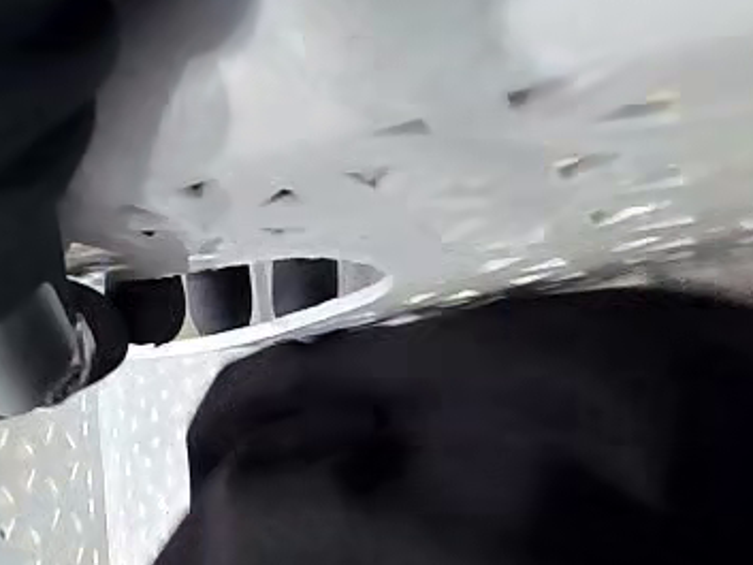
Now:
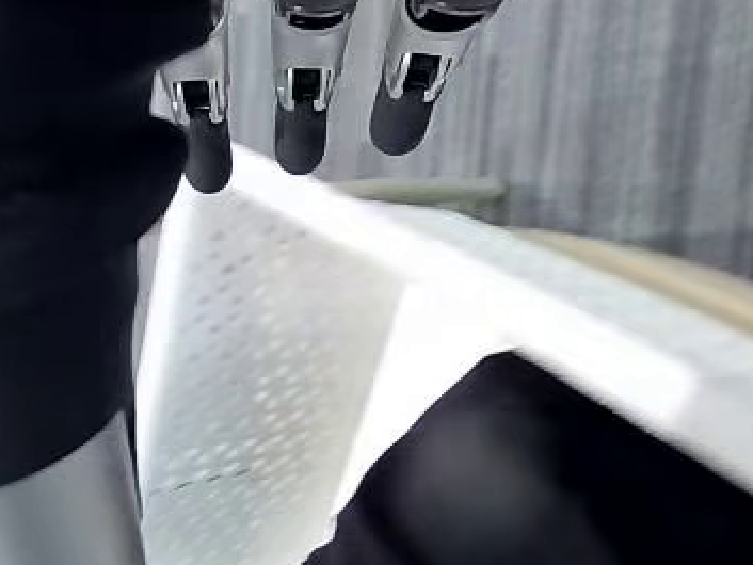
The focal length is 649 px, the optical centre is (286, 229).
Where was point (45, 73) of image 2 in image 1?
on the gripper
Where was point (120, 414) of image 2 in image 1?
on the gripper
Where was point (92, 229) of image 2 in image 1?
on the gripper
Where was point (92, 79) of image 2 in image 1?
on the gripper
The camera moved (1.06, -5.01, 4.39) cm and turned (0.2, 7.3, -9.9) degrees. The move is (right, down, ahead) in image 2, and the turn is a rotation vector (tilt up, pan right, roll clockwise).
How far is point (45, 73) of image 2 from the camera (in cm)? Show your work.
In image 1: it moves with the camera, so can't triangulate
Depth by eye ≈ 5.5 cm
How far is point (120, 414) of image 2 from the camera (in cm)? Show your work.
In image 1: it moves with the camera, so can't triangulate
Depth by eye ≈ 8.2 cm
